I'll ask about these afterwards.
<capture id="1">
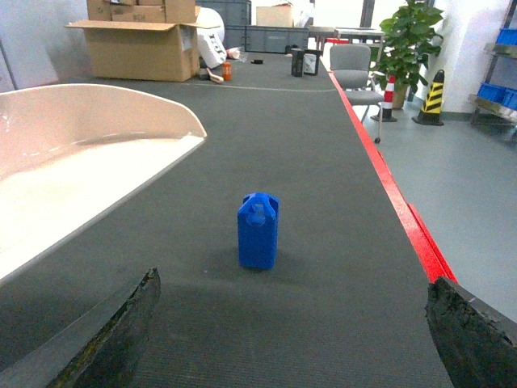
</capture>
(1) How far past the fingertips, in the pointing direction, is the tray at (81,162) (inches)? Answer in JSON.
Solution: {"result_in": 9.2}
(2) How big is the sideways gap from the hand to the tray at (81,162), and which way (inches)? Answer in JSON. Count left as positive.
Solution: {"left_in": 8.0}
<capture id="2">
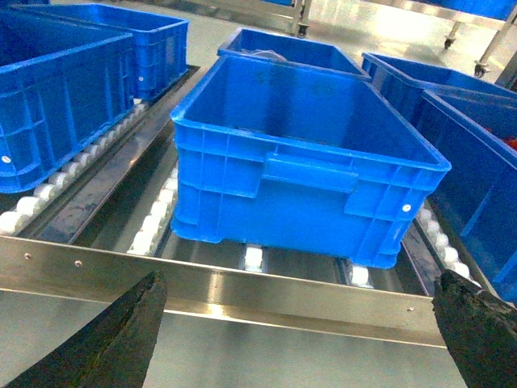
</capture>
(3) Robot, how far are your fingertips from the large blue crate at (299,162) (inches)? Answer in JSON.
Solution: {"result_in": 10.1}
